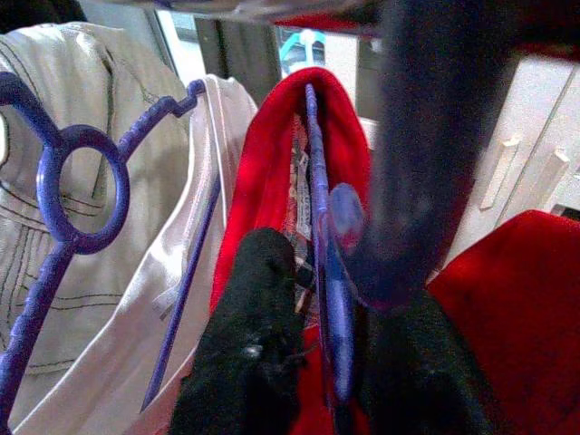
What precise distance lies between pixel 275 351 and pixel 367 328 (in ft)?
0.062

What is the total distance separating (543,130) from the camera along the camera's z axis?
0.480m

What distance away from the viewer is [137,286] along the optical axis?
19.3cm

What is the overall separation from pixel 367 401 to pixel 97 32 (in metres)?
0.340

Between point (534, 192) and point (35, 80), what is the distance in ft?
1.952

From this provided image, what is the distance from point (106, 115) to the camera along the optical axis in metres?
0.292

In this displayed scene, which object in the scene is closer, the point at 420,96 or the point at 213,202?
the point at 420,96

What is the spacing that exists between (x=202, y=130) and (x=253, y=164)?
6.9 cm

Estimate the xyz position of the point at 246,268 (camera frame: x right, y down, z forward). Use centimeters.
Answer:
(-0.9, 1.1, 7.6)

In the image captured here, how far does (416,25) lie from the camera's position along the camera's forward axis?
0.160 ft

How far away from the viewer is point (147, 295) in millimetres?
196

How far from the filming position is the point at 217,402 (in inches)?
2.18

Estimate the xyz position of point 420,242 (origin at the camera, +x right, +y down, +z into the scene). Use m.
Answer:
(0.021, 0.005, 0.060)

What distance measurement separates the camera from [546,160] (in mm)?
497

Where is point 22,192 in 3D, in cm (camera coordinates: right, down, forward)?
(-14.0, -1.1, 19.2)

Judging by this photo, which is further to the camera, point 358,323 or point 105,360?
point 105,360

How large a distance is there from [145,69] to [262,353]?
34.4 cm

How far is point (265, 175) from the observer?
19.3 cm

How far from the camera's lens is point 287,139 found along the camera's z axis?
200 millimetres

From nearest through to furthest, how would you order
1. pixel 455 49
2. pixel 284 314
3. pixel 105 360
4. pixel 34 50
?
pixel 455 49
pixel 284 314
pixel 105 360
pixel 34 50

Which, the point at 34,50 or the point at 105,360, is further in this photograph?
the point at 34,50

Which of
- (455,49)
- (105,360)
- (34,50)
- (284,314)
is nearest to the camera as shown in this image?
(455,49)

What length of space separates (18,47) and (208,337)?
0.835 feet
